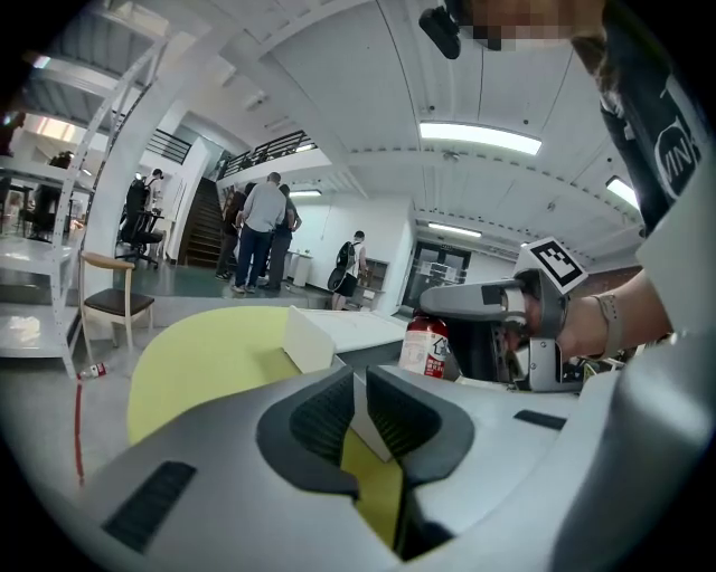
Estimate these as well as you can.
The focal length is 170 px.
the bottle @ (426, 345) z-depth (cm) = 13.8
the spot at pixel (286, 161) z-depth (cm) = 300.9
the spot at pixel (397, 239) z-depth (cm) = 336.5
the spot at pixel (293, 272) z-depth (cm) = 408.4
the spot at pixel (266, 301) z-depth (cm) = 211.2
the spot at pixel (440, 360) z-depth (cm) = 13.6
